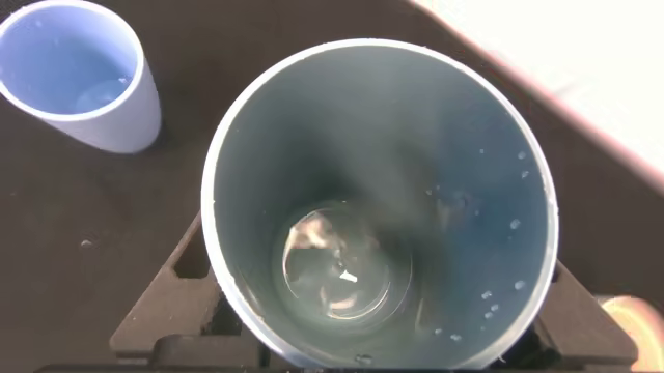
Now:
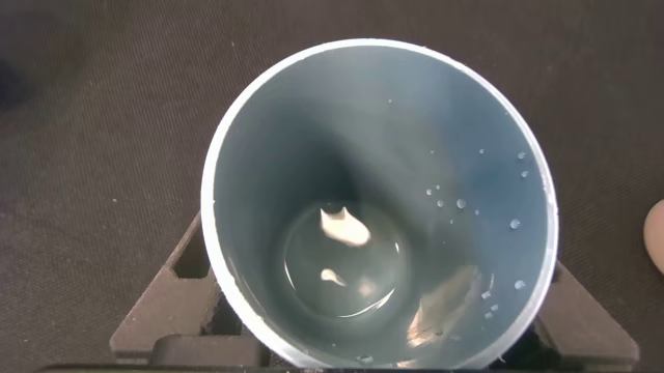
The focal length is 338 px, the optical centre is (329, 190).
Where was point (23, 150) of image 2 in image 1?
[166, 181]
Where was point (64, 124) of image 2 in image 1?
[194, 171]
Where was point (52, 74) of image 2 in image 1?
[192, 135]
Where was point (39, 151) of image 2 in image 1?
[176, 185]
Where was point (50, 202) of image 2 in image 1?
[178, 219]
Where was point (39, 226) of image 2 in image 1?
[170, 233]
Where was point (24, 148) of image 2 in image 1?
[167, 180]
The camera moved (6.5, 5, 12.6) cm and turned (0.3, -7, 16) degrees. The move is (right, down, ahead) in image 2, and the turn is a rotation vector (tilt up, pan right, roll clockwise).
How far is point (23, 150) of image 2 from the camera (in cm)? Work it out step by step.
Same point in image 1: (166, 181)
Lens distortion: small
Corrected for the turn = (166, 181) rotated by (-0.3, 7, -16) degrees = (218, 221)
Parallax in x = 218 - 23 = 195 px
Pixels from centre = 218 - 329 = -111 px
Depth = (focal length · move right - pixels from centre · move ahead) / parallax = (338 · 6.5 - (-111) · 12.6) / 195 = (2197 - (-1398.6)) / 195 = 3595.6 / 195 = 18.4 cm
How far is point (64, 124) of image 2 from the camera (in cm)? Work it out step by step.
Same point in image 1: (194, 171)
Lens distortion: small
Corrected for the turn = (194, 171) rotated by (-0.3, 7, -16) degrees = (240, 204)
Parallax in x = 240 - 64 = 176 px
Pixels from centre = 240 - 329 = -89 px
Depth = (focal length · move right - pixels from centre · move ahead) / parallax = (338 · 6.5 - (-89) · 12.6) / 176 = (2197 - (-1121.4)) / 176 = 3318.4 / 176 = 18.9 cm
